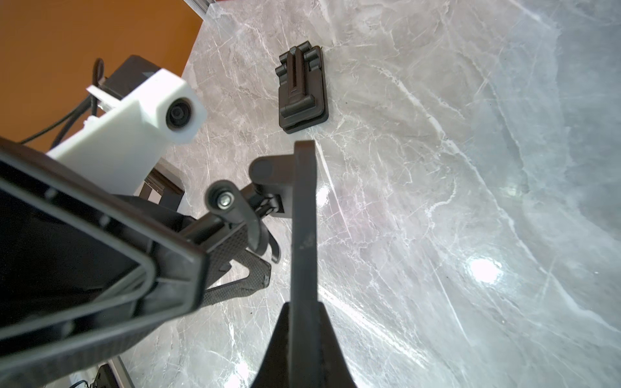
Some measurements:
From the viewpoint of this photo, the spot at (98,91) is 13 centimeters away.
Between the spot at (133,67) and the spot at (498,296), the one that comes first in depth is the spot at (133,67).
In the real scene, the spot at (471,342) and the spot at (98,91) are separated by 33 centimeters, point to point.
